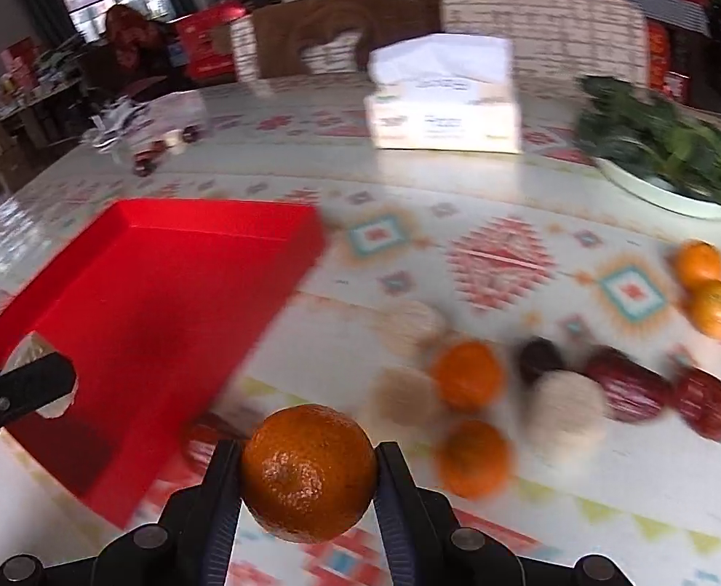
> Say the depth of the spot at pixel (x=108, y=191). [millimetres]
About 515 millimetres.
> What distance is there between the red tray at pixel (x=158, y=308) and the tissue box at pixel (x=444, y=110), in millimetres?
About 295 millimetres.
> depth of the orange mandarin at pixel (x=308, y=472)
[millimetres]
About 96 millimetres.
